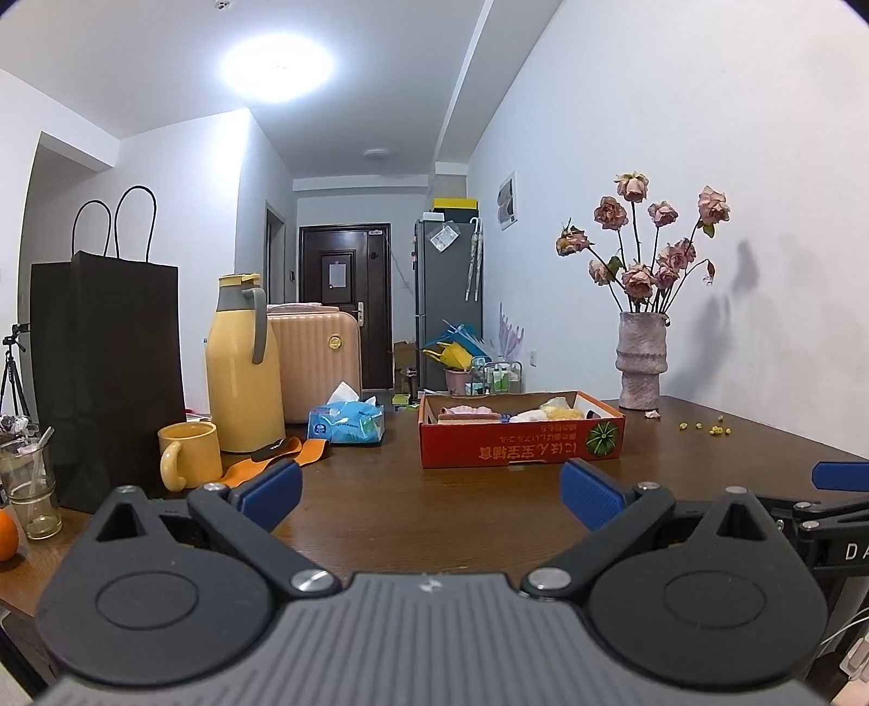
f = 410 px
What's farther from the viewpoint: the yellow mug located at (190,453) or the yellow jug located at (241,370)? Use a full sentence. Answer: Ranking the yellow mug located at (190,453) and the yellow jug located at (241,370) by depth, the farther comes out as the yellow jug.
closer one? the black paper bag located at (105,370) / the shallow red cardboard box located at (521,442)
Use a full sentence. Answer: Of the black paper bag located at (105,370) and the shallow red cardboard box located at (521,442), the shallower in depth is the black paper bag.
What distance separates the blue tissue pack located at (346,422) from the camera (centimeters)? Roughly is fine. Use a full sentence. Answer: Along the camera's viewing axis, the blue tissue pack located at (346,422) is 69 centimeters out.
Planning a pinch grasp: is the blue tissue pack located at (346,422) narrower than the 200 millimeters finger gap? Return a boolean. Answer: True
